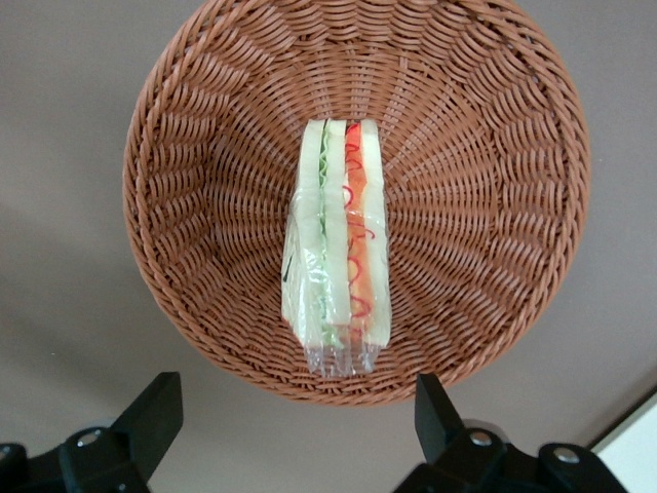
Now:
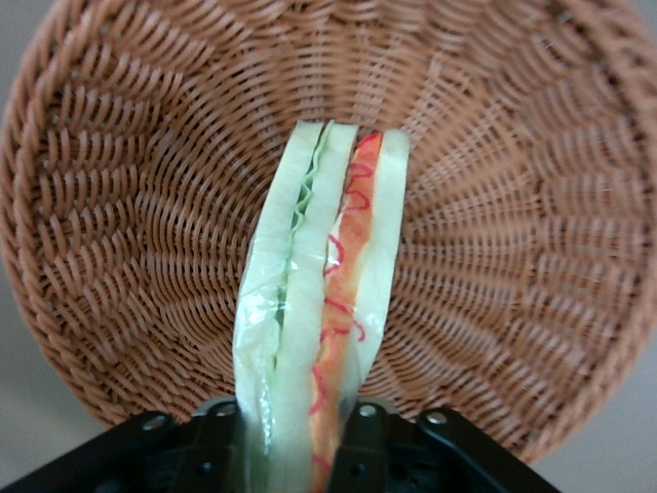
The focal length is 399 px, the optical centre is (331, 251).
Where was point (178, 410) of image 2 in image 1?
[253, 341]
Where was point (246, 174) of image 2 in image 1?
[282, 158]
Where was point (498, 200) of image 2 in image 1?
[464, 150]
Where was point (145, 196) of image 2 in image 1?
[210, 186]
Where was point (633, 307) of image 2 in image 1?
[567, 207]
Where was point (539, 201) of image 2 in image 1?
[494, 146]
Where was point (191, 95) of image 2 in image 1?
[236, 108]
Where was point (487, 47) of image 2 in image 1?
[436, 44]
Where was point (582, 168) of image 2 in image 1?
[516, 117]
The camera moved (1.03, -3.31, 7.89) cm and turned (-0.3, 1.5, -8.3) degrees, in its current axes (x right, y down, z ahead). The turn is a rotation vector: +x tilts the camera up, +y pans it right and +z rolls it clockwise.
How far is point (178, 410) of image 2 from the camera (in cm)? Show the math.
In image 1: (253, 341)
Lens distortion: small
Corrected for the turn = (253, 341) rotated by (0.3, -1.5, 8.3) degrees = (230, 326)
Parallax in y = 326 - 410 = -84 px
Pixels from centre = 326 - 251 = 75 px
Depth = (focal length * move down - pixels from centre * move ahead) / parallax = (399 * (-3.31) - 75 * 7.89) / (-84) = (-1320.69 - 591.75) / (-84) = -1912.44 / (-84) = 22.8 cm
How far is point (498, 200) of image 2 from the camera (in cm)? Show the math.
In image 1: (464, 150)
Lens distortion: small
Corrected for the turn = (464, 150) rotated by (0.3, -1.5, 8.3) degrees = (466, 168)
Parallax in x = 466 - 498 = -32 px
Pixels from centre = 466 - 331 = 135 px
Depth = (focal length * move right - pixels from centre * move ahead) / parallax = (399 * 1.03 - 135 * 7.89) / (-32) = (410.97 - 1065.15) / (-32) = -654.18 / (-32) = 20.4 cm
